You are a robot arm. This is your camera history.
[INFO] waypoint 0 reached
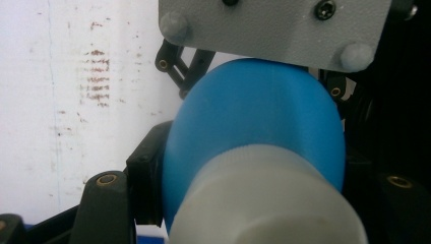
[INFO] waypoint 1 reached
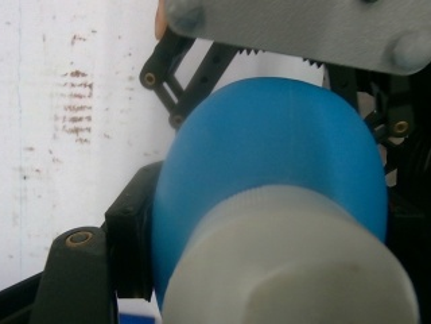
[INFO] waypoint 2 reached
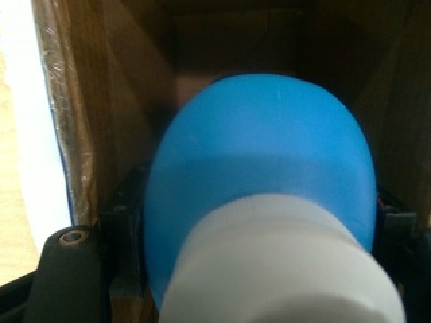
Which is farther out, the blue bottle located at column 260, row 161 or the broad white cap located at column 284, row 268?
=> Probably the blue bottle.
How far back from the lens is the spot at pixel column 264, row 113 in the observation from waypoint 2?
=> Looks like 2.9 inches.
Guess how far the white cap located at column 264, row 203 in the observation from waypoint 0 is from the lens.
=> 1.9 inches.
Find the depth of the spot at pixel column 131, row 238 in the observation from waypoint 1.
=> Approximately 3.1 inches.
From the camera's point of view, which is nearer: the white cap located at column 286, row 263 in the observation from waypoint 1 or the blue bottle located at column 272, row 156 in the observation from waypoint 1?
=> Should be the white cap.
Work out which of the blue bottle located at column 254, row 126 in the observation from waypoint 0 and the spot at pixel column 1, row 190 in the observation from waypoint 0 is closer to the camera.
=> Pretty sure it's the blue bottle located at column 254, row 126 in the observation from waypoint 0.
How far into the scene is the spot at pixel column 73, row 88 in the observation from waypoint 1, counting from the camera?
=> Depth: 11.7 inches.
